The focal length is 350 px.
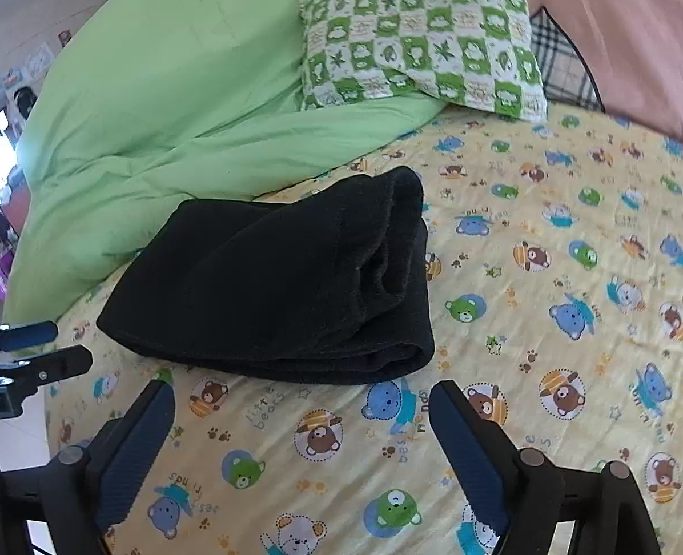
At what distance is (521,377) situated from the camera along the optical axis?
0.19m

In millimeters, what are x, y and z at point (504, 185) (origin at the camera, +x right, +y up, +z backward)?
(160, 89, -308)

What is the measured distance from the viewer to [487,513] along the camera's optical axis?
0.219 feet

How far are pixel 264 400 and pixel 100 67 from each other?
587mm

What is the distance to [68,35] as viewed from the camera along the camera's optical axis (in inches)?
62.61

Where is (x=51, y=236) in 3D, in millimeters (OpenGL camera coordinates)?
(-426, 65, -389)

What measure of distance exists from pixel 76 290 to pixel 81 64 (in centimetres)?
40.9

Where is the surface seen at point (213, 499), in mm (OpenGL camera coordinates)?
(-71, -129, -165)

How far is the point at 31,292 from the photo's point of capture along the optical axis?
1.055 feet

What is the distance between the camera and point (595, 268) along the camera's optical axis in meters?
0.22

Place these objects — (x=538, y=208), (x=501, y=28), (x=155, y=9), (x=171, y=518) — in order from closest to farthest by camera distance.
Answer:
1. (x=171, y=518)
2. (x=538, y=208)
3. (x=501, y=28)
4. (x=155, y=9)

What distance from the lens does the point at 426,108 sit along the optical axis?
435 millimetres

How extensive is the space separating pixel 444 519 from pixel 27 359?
0.807 feet

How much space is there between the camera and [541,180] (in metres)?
0.30

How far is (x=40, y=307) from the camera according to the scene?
32.4 cm

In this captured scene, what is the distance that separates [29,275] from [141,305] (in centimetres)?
27.9

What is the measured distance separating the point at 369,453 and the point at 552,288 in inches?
6.60

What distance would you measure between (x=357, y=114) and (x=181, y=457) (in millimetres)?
423

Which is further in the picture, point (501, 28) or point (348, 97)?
point (348, 97)

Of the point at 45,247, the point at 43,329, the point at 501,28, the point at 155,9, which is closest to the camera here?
the point at 43,329

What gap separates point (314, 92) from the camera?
0.45 m

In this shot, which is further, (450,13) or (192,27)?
(192,27)
